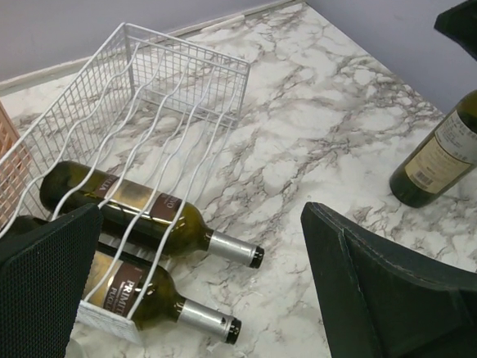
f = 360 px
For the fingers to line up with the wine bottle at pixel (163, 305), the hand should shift 0.05 m to the left.
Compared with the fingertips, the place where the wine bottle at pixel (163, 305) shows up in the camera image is lower.
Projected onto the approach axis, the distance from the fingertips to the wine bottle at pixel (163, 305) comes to 0.05 m.
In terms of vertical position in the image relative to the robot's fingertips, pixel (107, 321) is further down.
